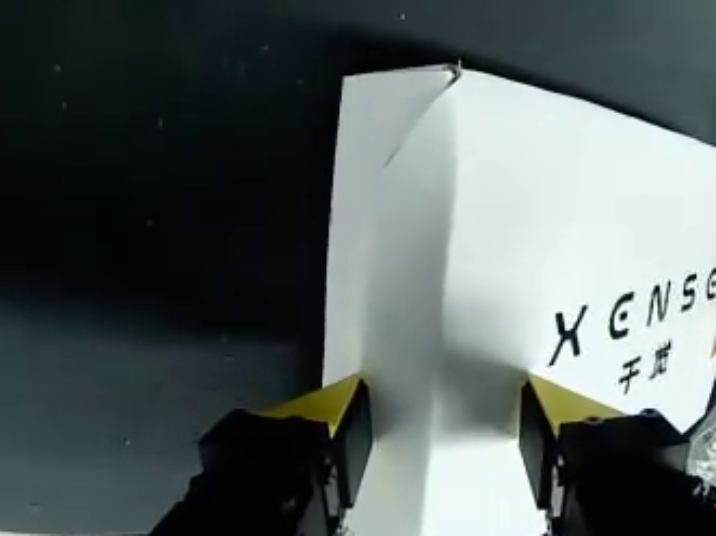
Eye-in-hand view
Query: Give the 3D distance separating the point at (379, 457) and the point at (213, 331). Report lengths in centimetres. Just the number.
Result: 6.1
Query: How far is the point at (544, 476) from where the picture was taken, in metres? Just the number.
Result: 0.080
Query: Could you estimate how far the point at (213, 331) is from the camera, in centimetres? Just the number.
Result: 13.4
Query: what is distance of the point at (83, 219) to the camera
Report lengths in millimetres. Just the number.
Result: 101
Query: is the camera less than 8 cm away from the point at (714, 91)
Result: No
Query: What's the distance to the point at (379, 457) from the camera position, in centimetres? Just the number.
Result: 11.2
